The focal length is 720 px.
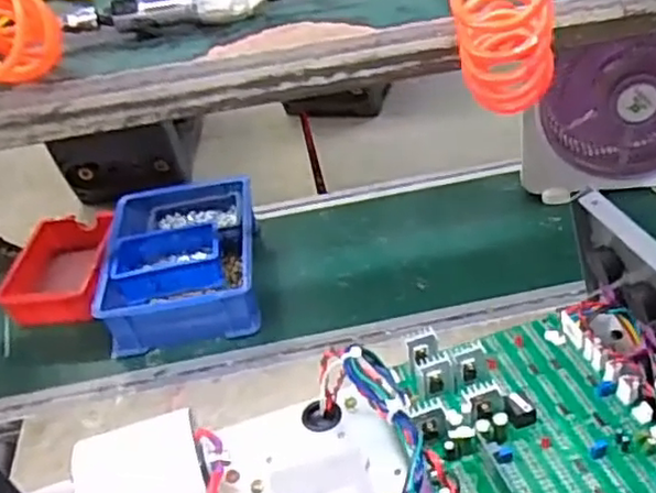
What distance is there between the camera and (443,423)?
0.47 meters

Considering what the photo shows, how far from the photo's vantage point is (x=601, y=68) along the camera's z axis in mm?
1068

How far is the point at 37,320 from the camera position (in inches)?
40.31

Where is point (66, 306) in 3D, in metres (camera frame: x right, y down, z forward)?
(-0.369, 0.086, 1.041)

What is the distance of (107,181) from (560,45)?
0.84 metres

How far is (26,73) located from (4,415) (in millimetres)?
476

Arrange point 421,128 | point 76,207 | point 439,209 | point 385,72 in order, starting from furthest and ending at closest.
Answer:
point 421,128 → point 76,207 → point 439,209 → point 385,72

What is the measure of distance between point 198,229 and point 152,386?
0.872ft

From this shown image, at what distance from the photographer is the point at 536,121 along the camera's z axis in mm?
1066

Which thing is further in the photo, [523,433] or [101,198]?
[101,198]

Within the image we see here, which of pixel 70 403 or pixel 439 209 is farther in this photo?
pixel 439 209

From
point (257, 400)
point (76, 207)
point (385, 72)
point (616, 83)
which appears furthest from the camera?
point (76, 207)

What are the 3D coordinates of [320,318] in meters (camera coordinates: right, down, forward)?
(-0.010, 0.104, 1.025)

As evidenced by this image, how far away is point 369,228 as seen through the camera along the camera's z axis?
114.5 centimetres

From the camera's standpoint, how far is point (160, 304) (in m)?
0.97

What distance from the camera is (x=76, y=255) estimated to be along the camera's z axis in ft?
3.98

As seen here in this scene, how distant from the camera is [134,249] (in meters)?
1.06

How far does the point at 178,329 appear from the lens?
0.96 meters

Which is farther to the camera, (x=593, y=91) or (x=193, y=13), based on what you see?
(x=593, y=91)

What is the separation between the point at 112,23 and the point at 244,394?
0.46 meters

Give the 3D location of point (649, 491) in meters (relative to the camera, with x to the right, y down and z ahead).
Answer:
(0.198, 0.150, 0.420)

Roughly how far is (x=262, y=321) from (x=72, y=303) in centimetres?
27.4

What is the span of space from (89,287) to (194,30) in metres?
0.43
